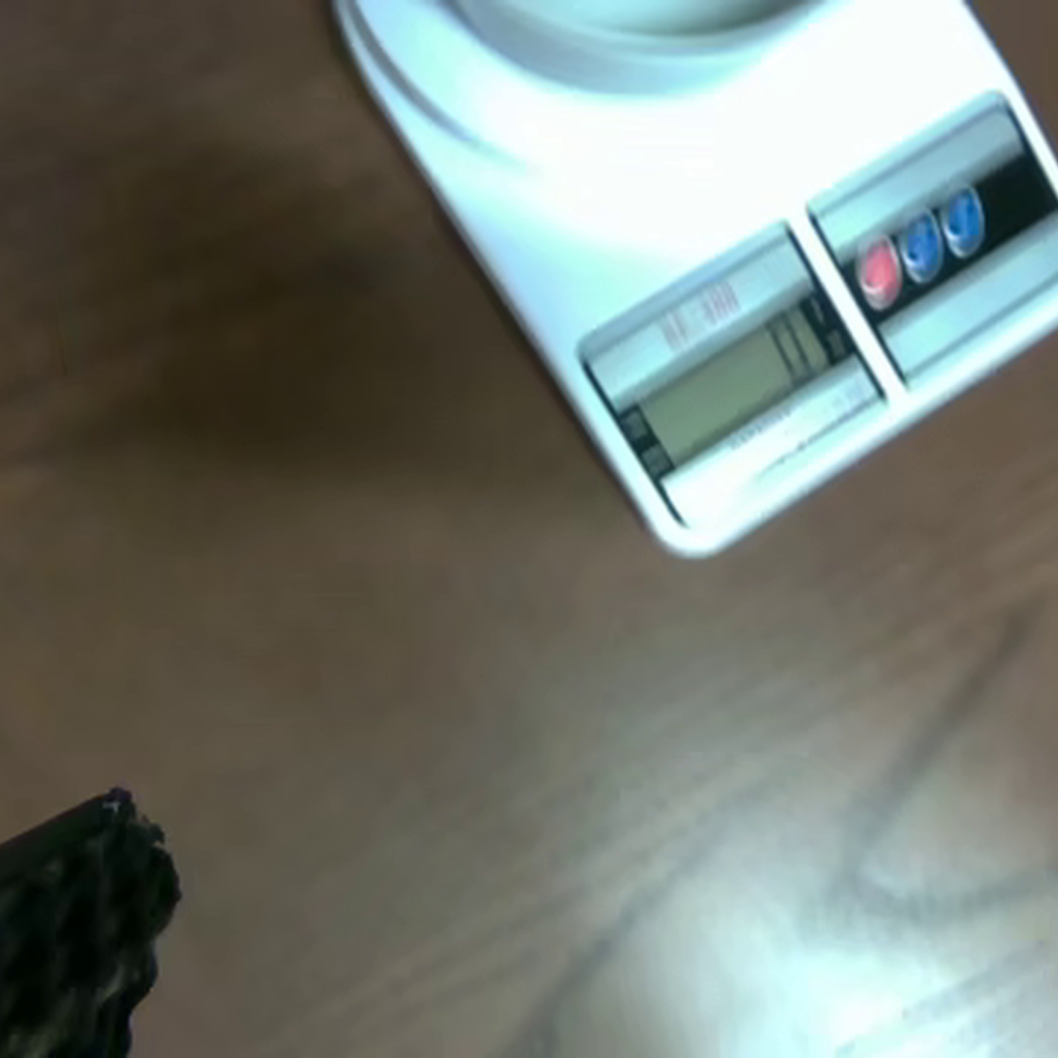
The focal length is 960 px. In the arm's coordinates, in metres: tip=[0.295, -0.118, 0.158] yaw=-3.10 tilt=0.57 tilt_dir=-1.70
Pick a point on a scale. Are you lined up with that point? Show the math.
Scale: at (759, 201)
Going straight down, the gripper lands at: (556, 715)
Offset right in the image ≈ 0.049 m
Offset up in the image ≈ 0.136 m
Image right, in the arm's axes = (cos(yaw), sin(yaw)) = (cos(-3.10), sin(-3.10)) = (-0.999, -0.042)
Image up, in the arm's axes = (-sin(yaw), cos(yaw)) = (0.042, -0.999)
Move = offset right × image right + offset up × image up = 0.049 × (-0.999, -0.042) + 0.136 × (0.042, -0.999) = (-0.043, -0.138) m
Goal = tip + move = (0.295, -0.118) + (-0.043, -0.138) = (0.252, -0.256) m
Length of the move = √((-0.043)² + (-0.138)²) = 0.145 m
Lined up (within 0.02 m)? 0.145 ≥ 0.02, so no
